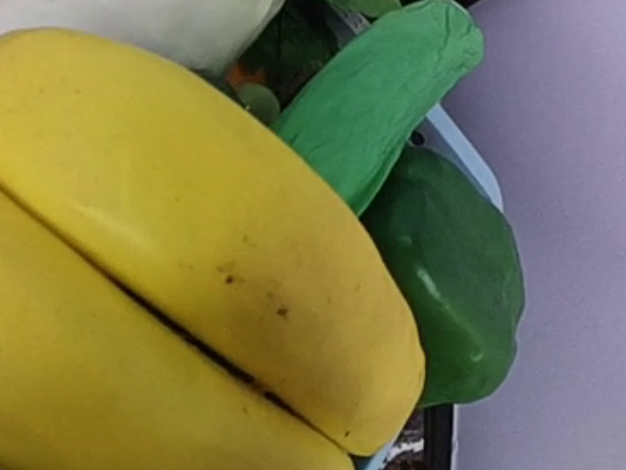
Depth to the point at (262, 5), please. Report lengths in millimetres. Leave out the unit. Answer: 170
Give me the depth of the point at (70, 84). Report lengths in millimetres. Leave out the unit. Answer: 75
Check: the point at (415, 203) nearer than 130 millimeters to camera? Answer: No
